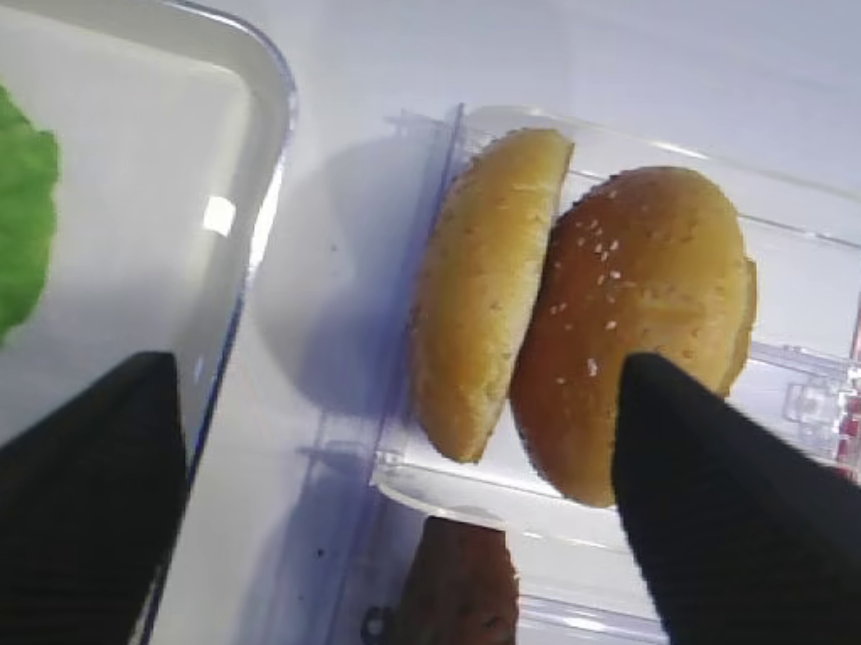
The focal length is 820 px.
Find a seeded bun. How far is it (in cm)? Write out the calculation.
Position in the image: (649, 271)
Edges: (592, 504), (683, 168)
Size in pixels = √((683 - 592)² + (504 - 168)²) = 348 px
True size ≈ 9.0 cm
Depth = focal length × true size / size in pixels = 820 × 9.0 / 348 = 21.2 cm
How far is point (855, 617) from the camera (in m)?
0.06
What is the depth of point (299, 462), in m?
0.27
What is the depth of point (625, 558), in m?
0.29
